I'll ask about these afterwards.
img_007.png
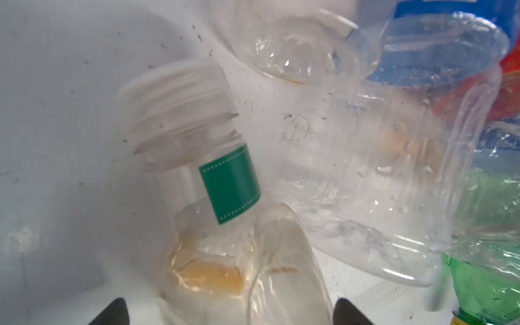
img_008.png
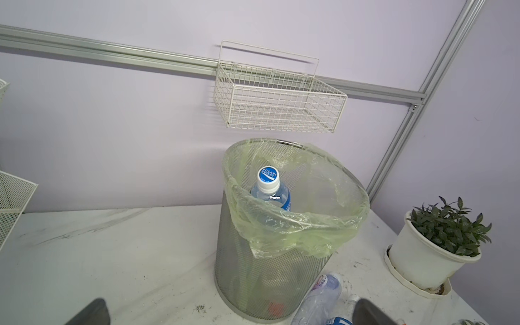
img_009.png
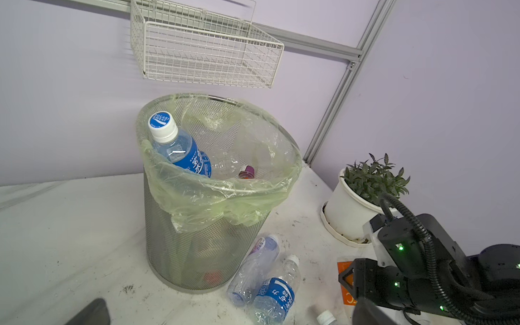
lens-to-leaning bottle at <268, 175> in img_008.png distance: 13.1 in
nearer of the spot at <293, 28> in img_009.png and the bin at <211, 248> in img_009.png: the bin at <211, 248> in img_009.png
